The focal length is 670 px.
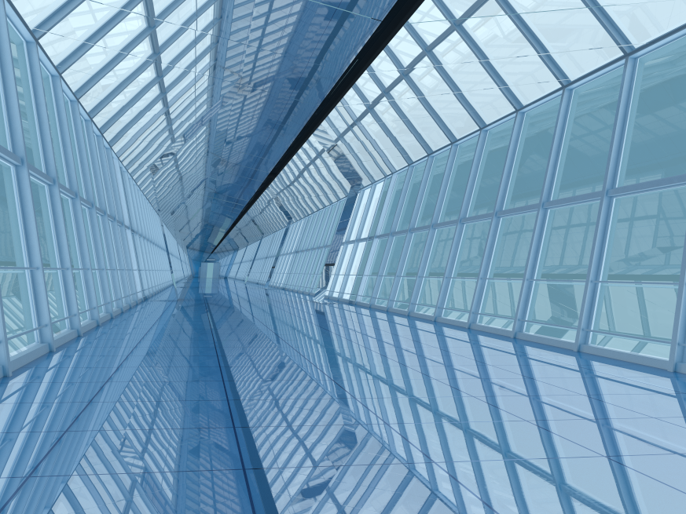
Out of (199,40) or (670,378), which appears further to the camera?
(199,40)

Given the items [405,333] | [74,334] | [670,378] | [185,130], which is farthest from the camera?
[185,130]

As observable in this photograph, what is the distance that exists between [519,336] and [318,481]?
870cm

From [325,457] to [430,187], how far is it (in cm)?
3403

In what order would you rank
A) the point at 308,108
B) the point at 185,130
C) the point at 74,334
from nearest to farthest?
the point at 74,334
the point at 308,108
the point at 185,130

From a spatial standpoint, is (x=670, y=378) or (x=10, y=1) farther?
(x=10, y=1)

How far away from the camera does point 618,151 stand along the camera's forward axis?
10.2m

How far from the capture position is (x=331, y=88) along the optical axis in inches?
374

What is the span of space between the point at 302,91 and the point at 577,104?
34.6 metres

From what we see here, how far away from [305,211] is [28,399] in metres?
32.8

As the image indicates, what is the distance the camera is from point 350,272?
24150 mm

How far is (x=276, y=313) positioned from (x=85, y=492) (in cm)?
1397

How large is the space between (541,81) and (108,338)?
8.04 meters

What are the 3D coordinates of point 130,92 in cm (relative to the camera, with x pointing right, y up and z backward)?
(-409, 308, -1247)

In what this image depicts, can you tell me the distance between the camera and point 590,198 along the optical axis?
10560mm

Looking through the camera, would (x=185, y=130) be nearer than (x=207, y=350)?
No

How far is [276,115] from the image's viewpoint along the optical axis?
38.9 ft

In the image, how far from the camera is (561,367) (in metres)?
8.11

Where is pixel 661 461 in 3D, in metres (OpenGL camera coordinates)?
(1.77, -1.09, -4.12)

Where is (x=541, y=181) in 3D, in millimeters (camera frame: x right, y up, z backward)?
(11024, 4076, -37056)

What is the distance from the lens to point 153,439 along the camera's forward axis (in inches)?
172

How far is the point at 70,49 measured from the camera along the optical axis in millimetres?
10401

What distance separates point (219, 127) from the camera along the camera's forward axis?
13891mm
